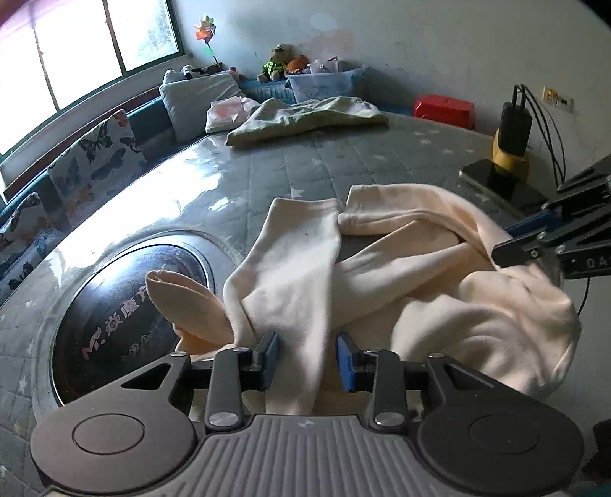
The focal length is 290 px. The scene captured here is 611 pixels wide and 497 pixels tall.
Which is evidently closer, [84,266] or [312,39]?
[84,266]

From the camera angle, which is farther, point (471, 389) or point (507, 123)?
point (507, 123)

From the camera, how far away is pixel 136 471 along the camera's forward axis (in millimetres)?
38

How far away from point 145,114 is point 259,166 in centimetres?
169.5

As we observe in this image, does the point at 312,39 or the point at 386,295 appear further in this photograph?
the point at 312,39

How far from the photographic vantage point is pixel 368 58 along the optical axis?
1345 millimetres

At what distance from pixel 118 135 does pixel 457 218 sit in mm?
1855

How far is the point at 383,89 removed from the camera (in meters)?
1.448

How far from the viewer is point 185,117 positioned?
1.580 meters

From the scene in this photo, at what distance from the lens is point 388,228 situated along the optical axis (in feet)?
0.795

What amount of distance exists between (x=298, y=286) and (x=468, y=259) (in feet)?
0.428

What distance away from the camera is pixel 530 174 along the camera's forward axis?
310 millimetres

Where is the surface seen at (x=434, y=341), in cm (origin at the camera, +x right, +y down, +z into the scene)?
(7.2, 4.1, 14.7)

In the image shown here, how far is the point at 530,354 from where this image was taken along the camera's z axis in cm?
11.9

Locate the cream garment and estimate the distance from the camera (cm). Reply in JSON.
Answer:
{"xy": [401, 275], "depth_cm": 18.2}

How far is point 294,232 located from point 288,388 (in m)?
0.155

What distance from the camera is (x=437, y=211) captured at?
0.765 feet

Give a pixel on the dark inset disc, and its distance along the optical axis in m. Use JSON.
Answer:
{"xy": [126, 313], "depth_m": 0.254}

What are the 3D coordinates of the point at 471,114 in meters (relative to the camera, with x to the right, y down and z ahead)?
(0.810, -0.768, 1.084)
